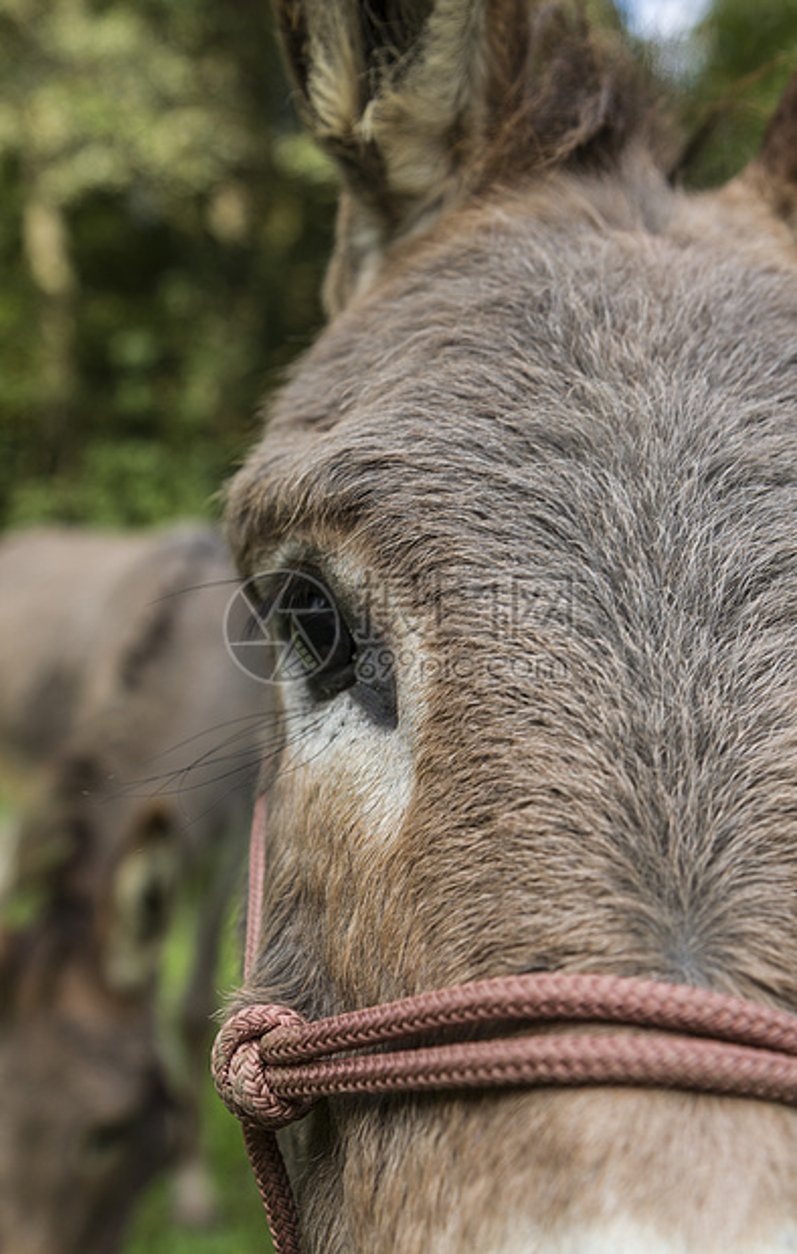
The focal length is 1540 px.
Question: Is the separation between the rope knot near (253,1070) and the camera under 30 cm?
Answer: No.

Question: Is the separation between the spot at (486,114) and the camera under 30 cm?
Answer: No.

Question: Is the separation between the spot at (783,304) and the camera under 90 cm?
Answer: Yes.

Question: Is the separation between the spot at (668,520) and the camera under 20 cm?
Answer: No.

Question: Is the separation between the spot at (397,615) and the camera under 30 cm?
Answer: No.

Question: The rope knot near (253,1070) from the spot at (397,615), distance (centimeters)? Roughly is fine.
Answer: About 13 cm.

